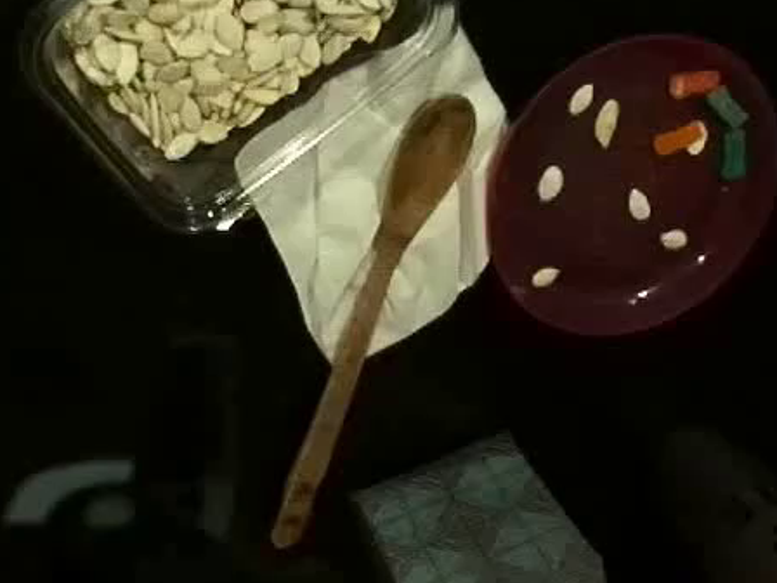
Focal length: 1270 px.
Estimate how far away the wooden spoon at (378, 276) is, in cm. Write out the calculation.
Real size ≈ 28.4 cm
Edge pixels: (272, 523), (457, 96)
Apparent size = √((457 − 272)² + (523 − 96)²) = 465 px
Distance = focal length × real size / apparent size = 1270 × 28.4 / 465 = 77.6 cm
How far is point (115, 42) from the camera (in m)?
0.615
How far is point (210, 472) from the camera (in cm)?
13.1
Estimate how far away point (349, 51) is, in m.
0.655
